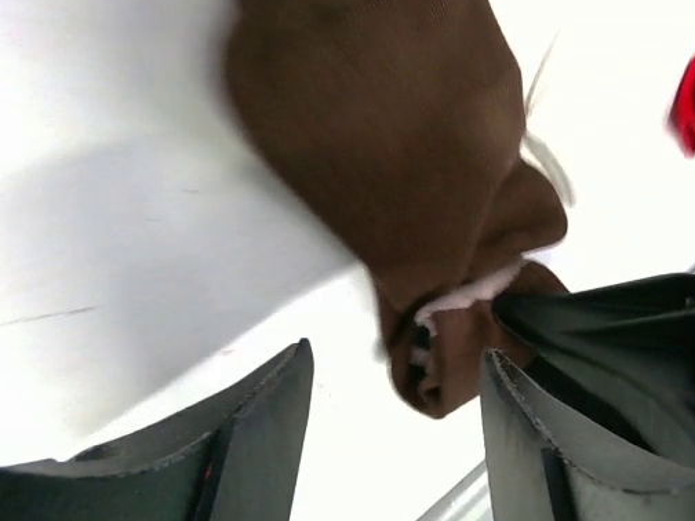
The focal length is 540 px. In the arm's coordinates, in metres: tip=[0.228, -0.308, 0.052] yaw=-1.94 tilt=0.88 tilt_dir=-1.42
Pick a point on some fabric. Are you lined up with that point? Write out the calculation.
Fabric: pixel (374, 73)
Going straight down, the gripper lands at: (307, 306)
Gap right in the image ~ 0.019 m
Gap up in the image ~ 0.071 m
Image right, in the arm's axes = (cos(yaw), sin(yaw)) = (cos(-1.94), sin(-1.94)) = (-0.361, -0.933)
Image up, in the arm's axes = (-sin(yaw), cos(yaw)) = (0.933, -0.361)
Move = gap right * image right + gap up * image up = 0.019 * (-0.361, -0.933) + 0.071 * (0.933, -0.361) = (0.059, -0.043) m
New position = tip + move = (0.228, -0.308) + (0.059, -0.043) = (0.287, -0.351) m
Distance to move = sqrt(0.059**2 + (-0.043)**2) = 0.073 m
Lined up (within 0.02 m)? 0.073 >= 0.02, so no
